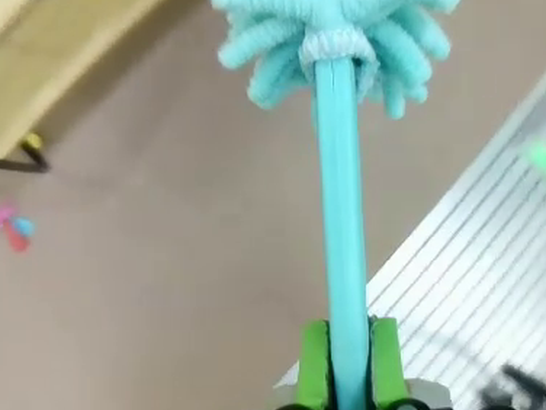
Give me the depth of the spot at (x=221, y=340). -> I'd estimate 651 mm.
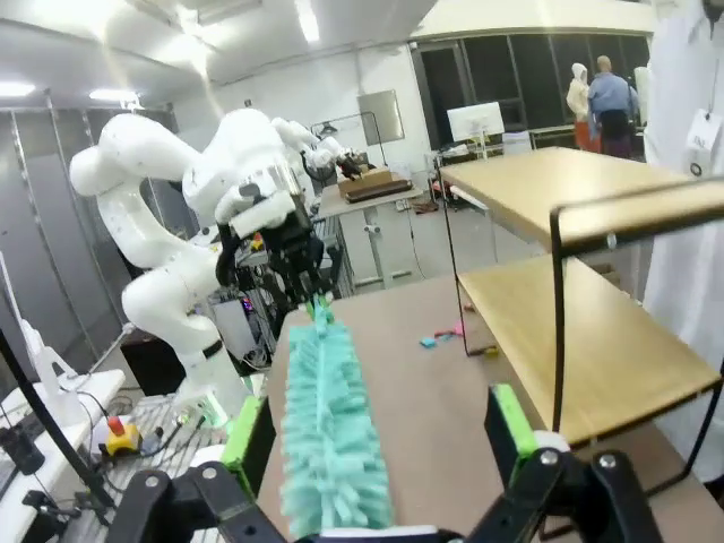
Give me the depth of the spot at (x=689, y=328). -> I'd estimate 500 mm.
